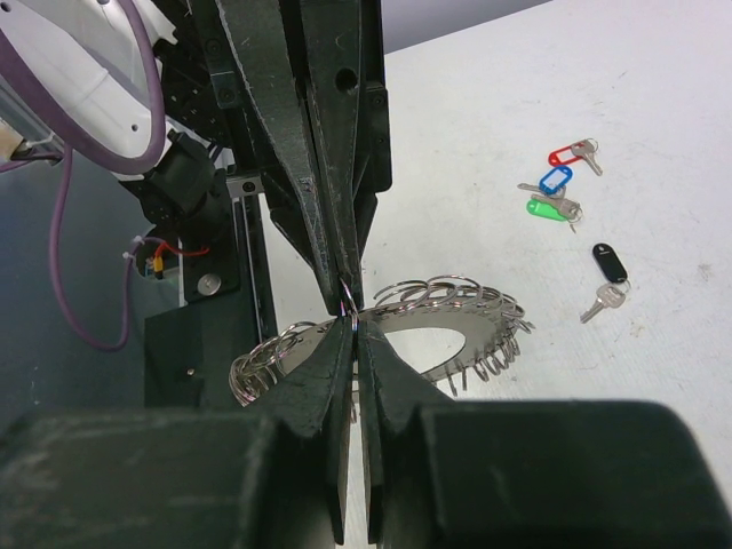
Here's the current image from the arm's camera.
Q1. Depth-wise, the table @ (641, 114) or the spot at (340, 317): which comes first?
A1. The spot at (340, 317)

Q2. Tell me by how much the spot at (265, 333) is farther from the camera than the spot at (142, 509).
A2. 47.6 cm

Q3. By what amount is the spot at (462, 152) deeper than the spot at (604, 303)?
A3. 12.9 cm

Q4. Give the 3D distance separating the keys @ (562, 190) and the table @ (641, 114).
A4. 15.5 cm

